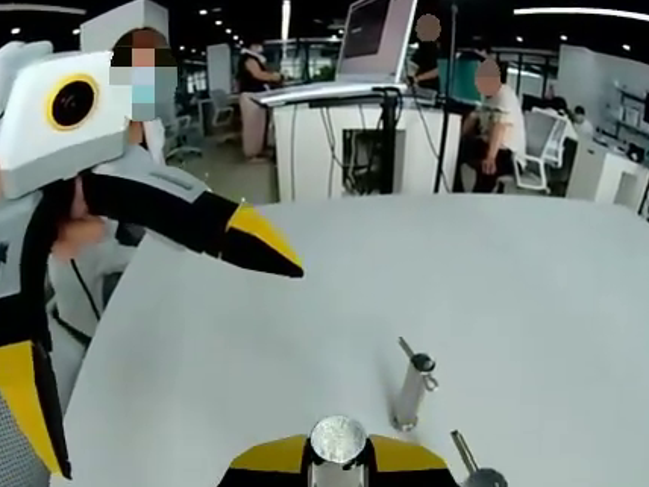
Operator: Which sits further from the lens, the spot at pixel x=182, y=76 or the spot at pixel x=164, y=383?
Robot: The spot at pixel x=182, y=76.
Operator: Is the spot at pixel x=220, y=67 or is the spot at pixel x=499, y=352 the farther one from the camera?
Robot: The spot at pixel x=220, y=67.
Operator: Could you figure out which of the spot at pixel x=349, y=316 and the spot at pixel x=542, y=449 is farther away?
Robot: The spot at pixel x=349, y=316.
